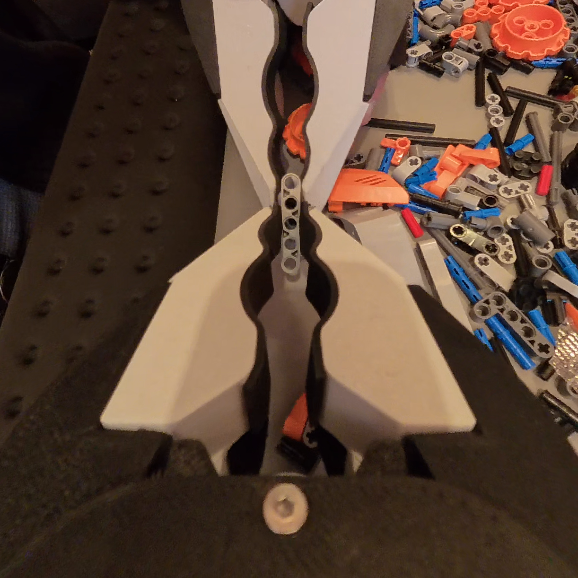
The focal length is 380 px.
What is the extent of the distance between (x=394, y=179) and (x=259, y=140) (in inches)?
3.10

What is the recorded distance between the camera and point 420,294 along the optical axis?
92 mm

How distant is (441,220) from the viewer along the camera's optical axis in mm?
176

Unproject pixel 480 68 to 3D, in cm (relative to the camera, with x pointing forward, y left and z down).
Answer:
(20.7, -11.2, -13.0)

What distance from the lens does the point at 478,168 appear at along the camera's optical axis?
0.18 meters

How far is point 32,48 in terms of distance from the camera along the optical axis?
8.35 inches

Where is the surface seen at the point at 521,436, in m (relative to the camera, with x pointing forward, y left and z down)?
(0.065, -0.038, 0.023)

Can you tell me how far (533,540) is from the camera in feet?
0.17

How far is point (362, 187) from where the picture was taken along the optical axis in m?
0.18

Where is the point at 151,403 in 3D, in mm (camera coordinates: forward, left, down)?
(69, 24, 19)

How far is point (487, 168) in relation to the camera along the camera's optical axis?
0.602 ft

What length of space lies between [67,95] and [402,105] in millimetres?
216

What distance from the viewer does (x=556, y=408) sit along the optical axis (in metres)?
0.15

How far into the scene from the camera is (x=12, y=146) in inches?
8.11
